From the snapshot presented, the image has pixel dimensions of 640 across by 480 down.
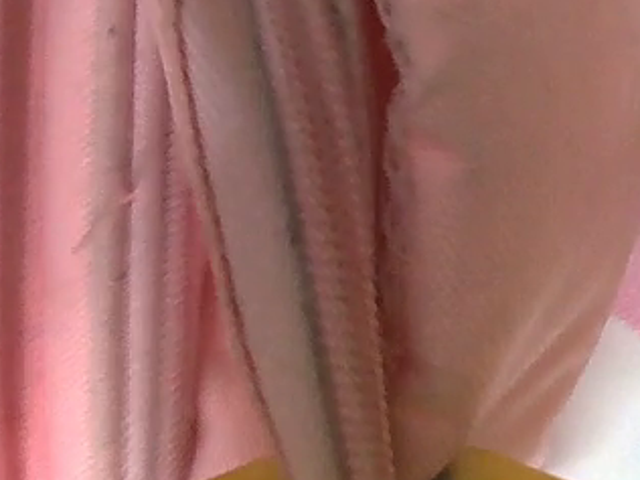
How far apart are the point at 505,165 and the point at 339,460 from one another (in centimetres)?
3.5

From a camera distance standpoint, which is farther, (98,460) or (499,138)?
(98,460)

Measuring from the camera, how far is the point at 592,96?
0.093 metres

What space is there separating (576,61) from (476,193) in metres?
0.022

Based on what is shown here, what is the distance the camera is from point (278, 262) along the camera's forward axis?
7.7 cm

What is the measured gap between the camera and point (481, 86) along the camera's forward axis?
8.3cm

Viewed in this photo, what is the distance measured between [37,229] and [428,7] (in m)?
0.092

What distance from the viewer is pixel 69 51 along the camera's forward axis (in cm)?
13.6

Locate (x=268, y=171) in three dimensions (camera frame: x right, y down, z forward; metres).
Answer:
(-0.005, -0.007, 0.078)

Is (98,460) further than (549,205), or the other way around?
(98,460)

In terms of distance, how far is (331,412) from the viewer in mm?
76

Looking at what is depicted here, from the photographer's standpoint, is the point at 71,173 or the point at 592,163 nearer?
the point at 592,163

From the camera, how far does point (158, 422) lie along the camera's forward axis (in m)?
0.135

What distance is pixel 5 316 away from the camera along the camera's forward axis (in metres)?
0.148

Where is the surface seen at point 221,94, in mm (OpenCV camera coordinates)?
(-10, -14, 78)

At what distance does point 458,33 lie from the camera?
0.081 m

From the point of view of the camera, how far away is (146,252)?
0.134 meters

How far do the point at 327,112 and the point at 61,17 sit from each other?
7.7 cm

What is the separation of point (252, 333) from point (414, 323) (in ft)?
0.054

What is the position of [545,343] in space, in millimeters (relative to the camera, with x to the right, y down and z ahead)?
(27, 12, 95)
